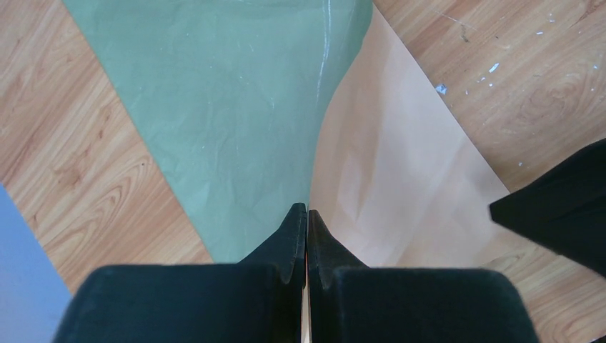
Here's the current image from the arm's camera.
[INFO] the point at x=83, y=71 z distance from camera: 35.9 centimetres
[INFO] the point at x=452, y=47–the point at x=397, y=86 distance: 5.2 centimetres
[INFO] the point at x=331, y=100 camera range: 27.9 centimetres
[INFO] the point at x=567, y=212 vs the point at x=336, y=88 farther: the point at x=336, y=88
